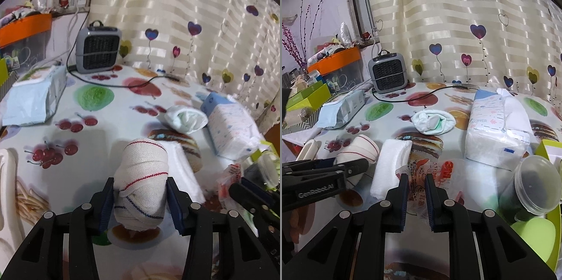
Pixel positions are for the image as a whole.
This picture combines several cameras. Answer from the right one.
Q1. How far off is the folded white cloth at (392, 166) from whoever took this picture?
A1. 0.175 m

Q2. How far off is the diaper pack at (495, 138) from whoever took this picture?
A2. 0.144 m

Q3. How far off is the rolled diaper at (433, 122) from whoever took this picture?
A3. 0.214 m

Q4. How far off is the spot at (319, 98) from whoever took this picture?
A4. 0.412 m

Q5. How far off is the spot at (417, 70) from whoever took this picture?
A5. 0.494 m

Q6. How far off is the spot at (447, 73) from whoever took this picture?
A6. 0.460 m

